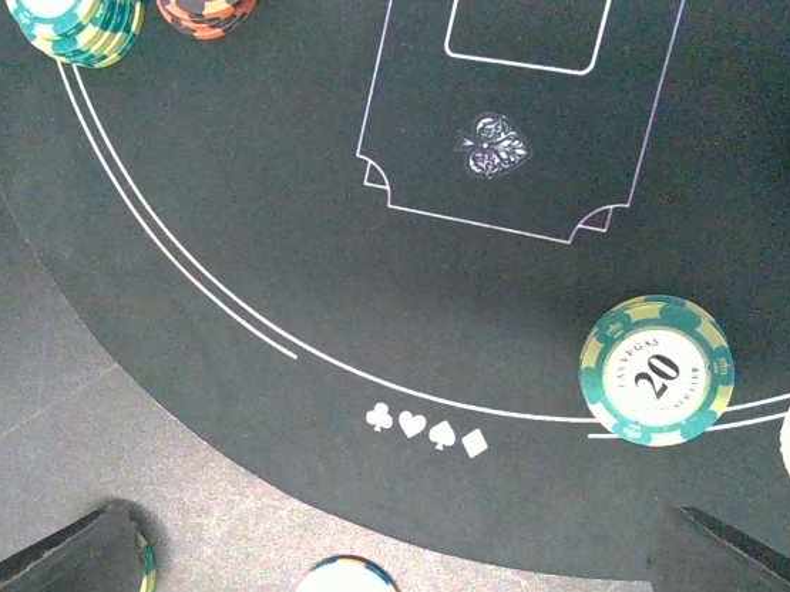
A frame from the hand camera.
1. Hand placement for shoving the green chip at x=658, y=370 away from the gripper: right or left side of it, from the camera's view?
left
2. After exchanging the two side halves of this picture, would the right half contain the green chip at x=658, y=370?
no
